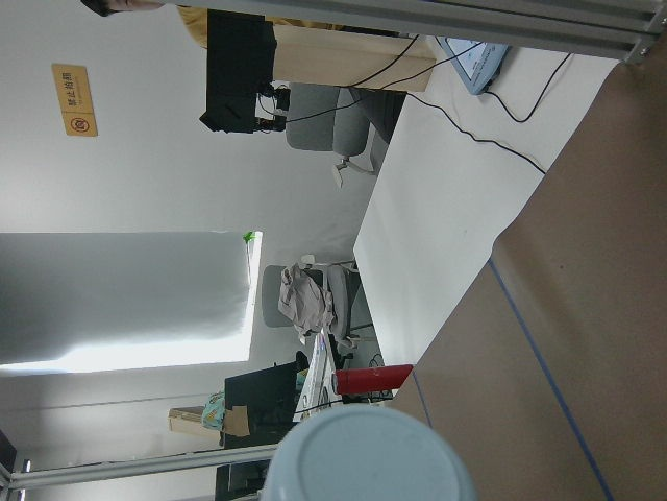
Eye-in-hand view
(1) distance from camera to point (100, 123)?
Solution: Approx. 2.601 metres.
(2) What depth does the camera see point (230, 125) at?
Solution: Approx. 1.222 metres.
(3) Let me check the distance from point (436, 30) to point (568, 305).
Solution: Approx. 0.398 metres.
(4) Estimate how far from the lens point (568, 305) is.
Solution: Approx. 0.635 metres.
